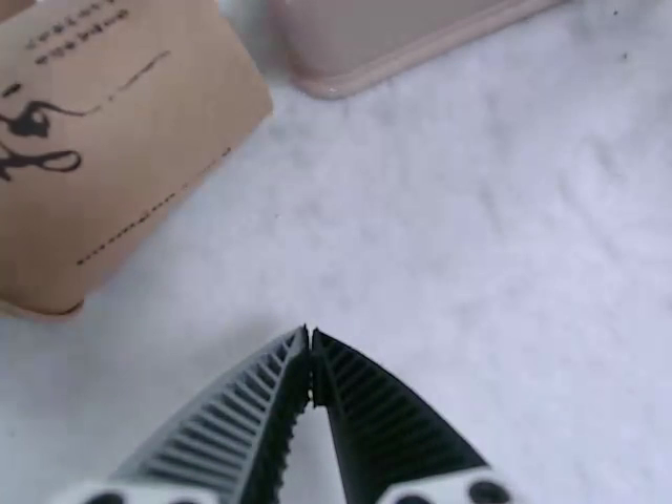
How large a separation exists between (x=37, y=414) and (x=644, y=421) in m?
0.220

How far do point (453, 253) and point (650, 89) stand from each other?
0.318 feet

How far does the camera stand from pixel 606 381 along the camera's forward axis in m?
0.161

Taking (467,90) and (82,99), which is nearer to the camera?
(82,99)

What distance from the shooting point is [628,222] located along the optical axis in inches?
6.68

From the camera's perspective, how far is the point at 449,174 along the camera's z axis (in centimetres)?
18.5

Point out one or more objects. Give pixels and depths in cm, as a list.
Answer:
- printed paper cup (104, 138): 14.2 cm

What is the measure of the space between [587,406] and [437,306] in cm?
5.8

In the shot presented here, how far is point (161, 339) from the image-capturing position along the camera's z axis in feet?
0.615

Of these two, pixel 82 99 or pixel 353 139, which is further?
pixel 353 139

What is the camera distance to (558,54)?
18.8cm

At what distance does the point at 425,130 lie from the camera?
0.190 meters

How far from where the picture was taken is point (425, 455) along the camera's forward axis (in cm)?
8.6

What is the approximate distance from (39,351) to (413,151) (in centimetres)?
17.0

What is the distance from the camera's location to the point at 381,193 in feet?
0.617

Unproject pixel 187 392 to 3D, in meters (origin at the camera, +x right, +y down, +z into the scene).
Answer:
(-0.052, 0.055, 0.182)

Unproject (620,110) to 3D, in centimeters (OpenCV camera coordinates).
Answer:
(11.1, -5.1, 18.0)
